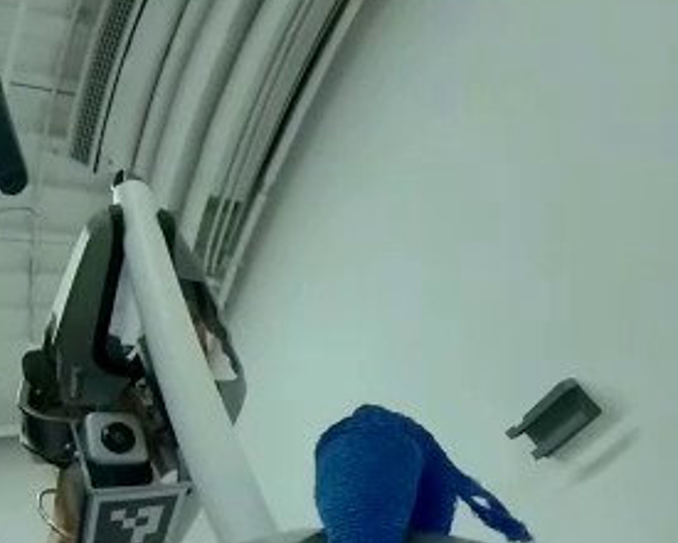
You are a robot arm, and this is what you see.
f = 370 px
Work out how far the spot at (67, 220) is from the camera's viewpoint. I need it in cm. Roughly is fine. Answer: 170 cm.
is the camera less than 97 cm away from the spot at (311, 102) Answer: No.
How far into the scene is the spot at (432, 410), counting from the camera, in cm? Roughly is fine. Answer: 99 cm.
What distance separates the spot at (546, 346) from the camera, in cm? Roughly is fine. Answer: 77 cm.
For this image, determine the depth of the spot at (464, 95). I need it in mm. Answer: 1055 mm.
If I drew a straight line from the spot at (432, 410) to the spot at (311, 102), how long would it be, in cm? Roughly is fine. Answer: 141 cm.
